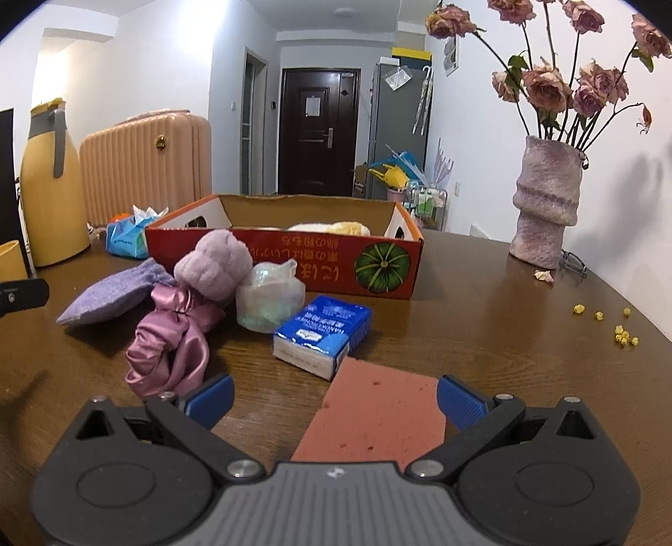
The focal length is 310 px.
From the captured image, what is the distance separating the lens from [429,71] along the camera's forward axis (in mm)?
2268

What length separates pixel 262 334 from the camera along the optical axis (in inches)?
10.73

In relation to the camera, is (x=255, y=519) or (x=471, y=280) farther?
(x=471, y=280)

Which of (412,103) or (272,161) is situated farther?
(272,161)

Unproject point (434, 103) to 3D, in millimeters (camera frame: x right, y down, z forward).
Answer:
(867, -1774, 2261)

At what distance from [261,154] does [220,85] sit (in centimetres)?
141.2

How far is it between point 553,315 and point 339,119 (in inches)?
183.62

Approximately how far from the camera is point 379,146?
8.908ft

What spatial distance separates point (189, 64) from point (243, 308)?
9.958 feet

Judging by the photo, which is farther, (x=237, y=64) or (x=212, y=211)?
(x=237, y=64)

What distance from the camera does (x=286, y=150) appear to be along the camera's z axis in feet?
14.404

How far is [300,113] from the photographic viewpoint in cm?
408.2

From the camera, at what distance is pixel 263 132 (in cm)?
363.7

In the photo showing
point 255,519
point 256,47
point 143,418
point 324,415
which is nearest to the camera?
point 255,519

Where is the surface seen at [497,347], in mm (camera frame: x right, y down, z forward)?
(155, 43, 273)

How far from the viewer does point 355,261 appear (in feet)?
1.068

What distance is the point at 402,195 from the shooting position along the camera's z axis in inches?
90.75

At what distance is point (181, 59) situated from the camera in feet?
6.333

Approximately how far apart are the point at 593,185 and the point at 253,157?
12.576 feet

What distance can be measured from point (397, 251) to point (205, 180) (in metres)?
0.484

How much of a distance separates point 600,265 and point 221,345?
75.7 cm

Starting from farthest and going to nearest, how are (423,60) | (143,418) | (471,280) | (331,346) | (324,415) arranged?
(423,60) → (471,280) → (331,346) → (324,415) → (143,418)

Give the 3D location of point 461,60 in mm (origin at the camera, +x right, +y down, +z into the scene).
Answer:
(806, -1573, 1449)
